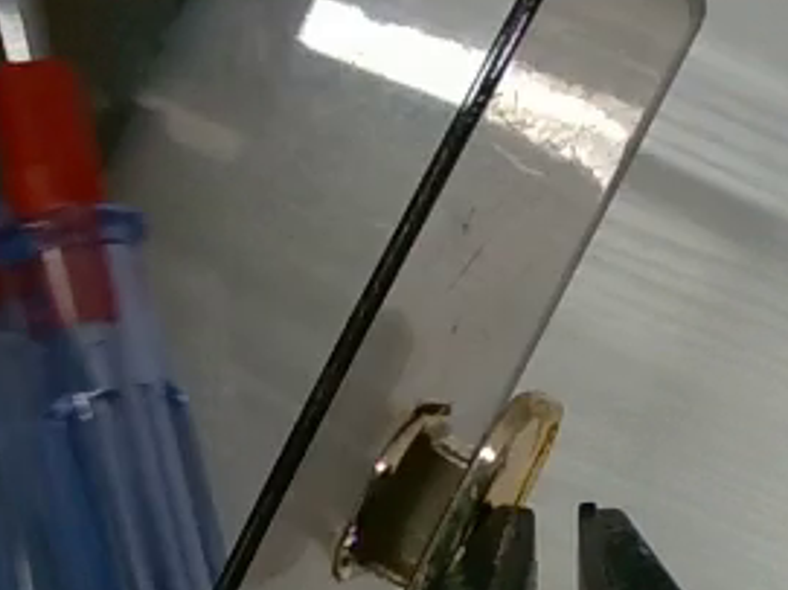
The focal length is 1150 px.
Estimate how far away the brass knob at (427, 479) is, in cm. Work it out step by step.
Real size ≈ 1.5 cm
Opposite edges: (378, 457), (489, 507)
Apparent size = √((489 - 378)² + (507 - 457)²) = 122 px
Depth = focal length × real size / apparent size = 1150 × 1.5 / 122 = 14.1 cm
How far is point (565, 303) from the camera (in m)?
0.257
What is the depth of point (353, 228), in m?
0.271
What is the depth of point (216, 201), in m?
0.280
